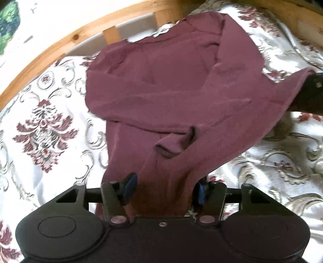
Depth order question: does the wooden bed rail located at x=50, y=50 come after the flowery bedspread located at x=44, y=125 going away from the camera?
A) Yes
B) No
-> A
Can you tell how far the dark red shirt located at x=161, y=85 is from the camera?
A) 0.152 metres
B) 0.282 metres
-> B
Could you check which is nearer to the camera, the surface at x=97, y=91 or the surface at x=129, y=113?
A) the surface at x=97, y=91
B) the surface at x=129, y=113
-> B
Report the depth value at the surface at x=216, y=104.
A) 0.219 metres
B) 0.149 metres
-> A
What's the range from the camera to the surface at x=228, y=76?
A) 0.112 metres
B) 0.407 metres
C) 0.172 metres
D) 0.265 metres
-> D
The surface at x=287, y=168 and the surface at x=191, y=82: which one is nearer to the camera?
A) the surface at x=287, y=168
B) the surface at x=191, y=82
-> A
